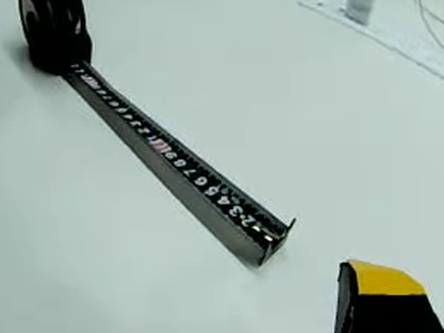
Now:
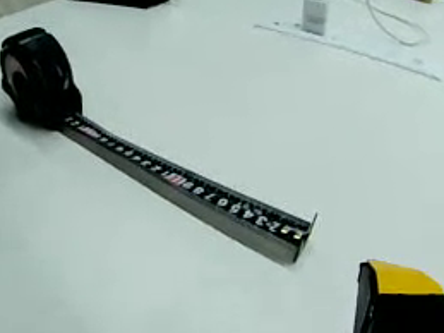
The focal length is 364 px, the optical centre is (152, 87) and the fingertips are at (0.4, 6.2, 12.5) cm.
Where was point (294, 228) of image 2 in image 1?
[268, 228]
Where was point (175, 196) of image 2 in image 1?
[156, 165]
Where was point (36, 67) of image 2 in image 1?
[48, 9]
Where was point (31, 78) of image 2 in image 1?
[42, 19]
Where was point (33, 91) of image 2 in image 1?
[42, 32]
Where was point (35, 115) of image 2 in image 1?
[41, 57]
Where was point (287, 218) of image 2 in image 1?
[264, 215]
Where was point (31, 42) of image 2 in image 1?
out of view
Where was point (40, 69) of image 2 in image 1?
[51, 11]
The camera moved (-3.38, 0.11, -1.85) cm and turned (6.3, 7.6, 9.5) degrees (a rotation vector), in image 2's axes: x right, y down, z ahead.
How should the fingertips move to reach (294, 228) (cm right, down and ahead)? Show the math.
Match in image 1: (268, 228)
Lens distortion: too large to triangulate
Depth ≈ 19.8 cm
Right of the camera ≈ 8.7 cm
Down from the camera ≈ 8.6 cm
From the fingertips = (right, down, depth) − fingertips = (8.7, 8.6, 19.8) − (0.4, 6.2, 12.5) = (8.3, 2.4, 7.3) cm
Would the fingertips close on that exact spot? no
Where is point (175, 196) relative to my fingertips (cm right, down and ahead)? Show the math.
Match in image 1: (156, 165)
Lens distortion: small
Without the rotation = (156, 165) rotated by (-6.3, -7.6, -9.5) degrees = (124, 211)
Shift in x = 124 − 175 = -51 px
Pixels from centre = 124 − 152 = -28 px
Depth = (focal length × move right − pixels from centre × move ahead) / shift = (364 × (-3.38) − (-28) × (-1.85)) / (-51) = (-1230.32 − 51.8) / (-51) = -1282.12 / (-51) = 25.1 cm
Right of the camera ≈ 1.7 cm
Down from the camera ≈ 7.8 cm
From the fingertips = (right, down, depth) − fingertips = (1.7, 7.8, 25.1) − (0.4, 6.2, 12.5) = (1.3, 1.6, 12.6) cm
Would the fingertips close on that exact spot? no
